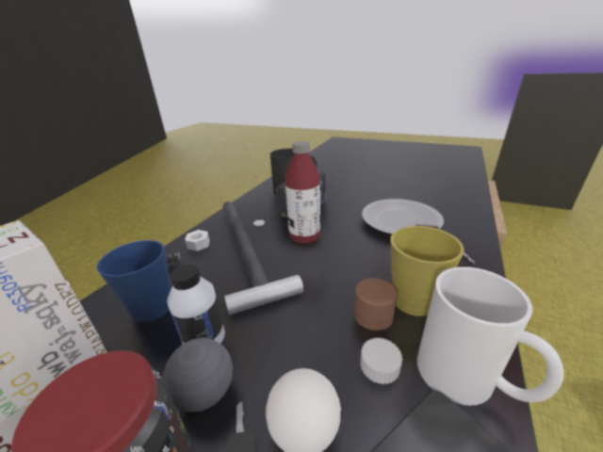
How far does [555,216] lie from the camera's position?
2106 mm

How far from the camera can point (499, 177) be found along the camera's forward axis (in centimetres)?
227.0

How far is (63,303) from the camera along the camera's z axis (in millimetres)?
219

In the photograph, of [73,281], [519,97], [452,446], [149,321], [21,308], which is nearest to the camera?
[21,308]

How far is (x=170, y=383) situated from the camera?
268 mm

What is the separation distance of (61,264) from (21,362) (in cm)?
211.0

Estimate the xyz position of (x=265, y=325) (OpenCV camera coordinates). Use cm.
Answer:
(-4.9, 13.4, 38.8)

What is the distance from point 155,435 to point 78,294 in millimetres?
1819

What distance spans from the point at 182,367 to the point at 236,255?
0.273 metres

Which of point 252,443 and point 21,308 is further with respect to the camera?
point 252,443

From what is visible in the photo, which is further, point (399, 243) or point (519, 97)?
point (519, 97)

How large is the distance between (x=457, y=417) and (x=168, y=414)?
25.6 centimetres

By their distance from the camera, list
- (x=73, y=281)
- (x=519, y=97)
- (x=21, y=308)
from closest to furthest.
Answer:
(x=21, y=308) < (x=73, y=281) < (x=519, y=97)

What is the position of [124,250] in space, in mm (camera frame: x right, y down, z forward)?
(-249, 35, 407)

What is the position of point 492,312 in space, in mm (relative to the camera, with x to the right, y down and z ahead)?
(199, 90, 301)

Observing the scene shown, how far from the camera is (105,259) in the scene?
1.259ft

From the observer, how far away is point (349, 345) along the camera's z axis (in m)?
0.356

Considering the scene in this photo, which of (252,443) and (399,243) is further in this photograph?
(399,243)

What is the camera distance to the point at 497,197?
60.99 inches

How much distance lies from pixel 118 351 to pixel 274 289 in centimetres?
22.6

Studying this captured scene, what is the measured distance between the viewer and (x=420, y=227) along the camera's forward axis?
1.317ft

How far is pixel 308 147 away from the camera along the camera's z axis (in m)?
0.490

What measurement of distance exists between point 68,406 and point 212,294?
0.169m
